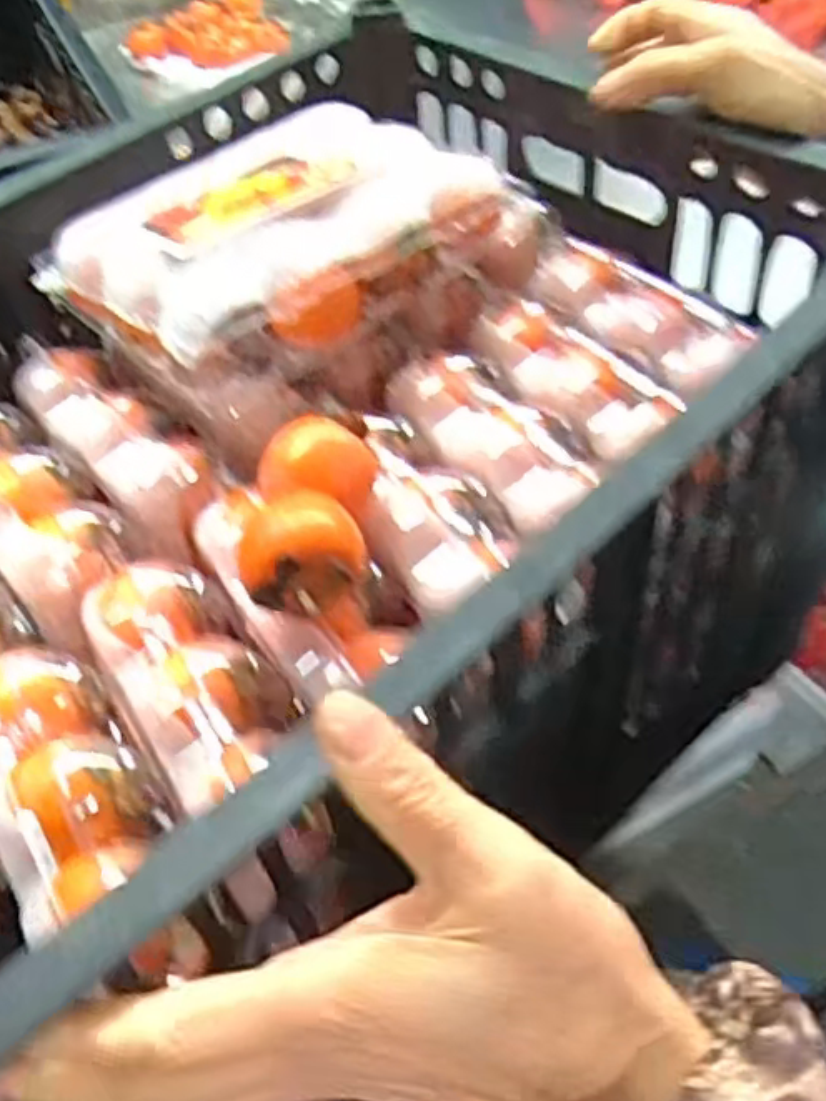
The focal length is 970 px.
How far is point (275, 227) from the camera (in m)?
0.421
